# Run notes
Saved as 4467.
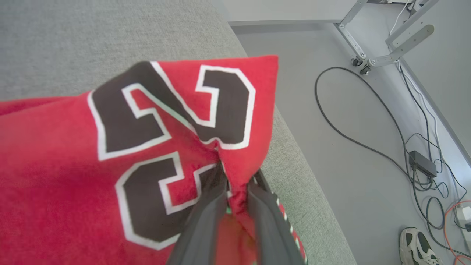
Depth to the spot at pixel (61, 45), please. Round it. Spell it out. fourteen centimetres
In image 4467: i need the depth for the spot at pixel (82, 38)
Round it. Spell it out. fifteen centimetres
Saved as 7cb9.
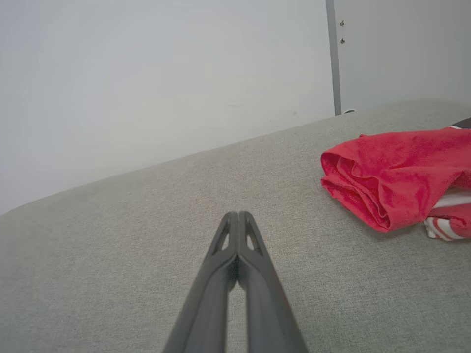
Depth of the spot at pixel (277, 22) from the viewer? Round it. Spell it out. fifty-five centimetres
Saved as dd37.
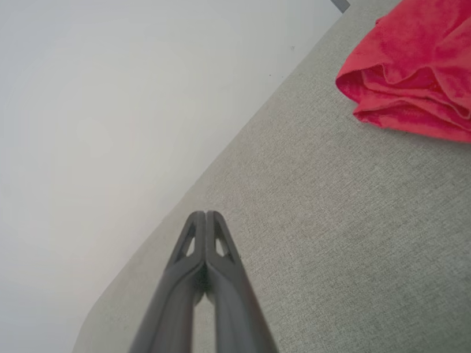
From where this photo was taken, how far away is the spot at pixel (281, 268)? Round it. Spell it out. twenty-two centimetres
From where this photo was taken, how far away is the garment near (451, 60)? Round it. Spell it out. seventeen centimetres
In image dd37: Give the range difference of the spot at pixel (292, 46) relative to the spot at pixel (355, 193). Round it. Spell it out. thirty-nine centimetres
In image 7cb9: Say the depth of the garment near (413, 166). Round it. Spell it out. twenty-two centimetres
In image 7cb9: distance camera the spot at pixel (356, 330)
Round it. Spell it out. sixteen centimetres
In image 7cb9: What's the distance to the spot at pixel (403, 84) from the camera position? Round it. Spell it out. sixty-four centimetres
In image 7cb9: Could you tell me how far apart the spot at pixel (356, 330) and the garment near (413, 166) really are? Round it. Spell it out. fifteen centimetres
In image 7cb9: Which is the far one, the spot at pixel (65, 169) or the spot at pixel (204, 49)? the spot at pixel (65, 169)
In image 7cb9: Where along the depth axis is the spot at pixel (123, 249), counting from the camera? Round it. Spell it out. twenty-nine centimetres
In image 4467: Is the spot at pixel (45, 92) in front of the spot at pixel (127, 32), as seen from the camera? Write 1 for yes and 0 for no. 1
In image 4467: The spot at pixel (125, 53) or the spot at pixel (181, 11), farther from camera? the spot at pixel (181, 11)
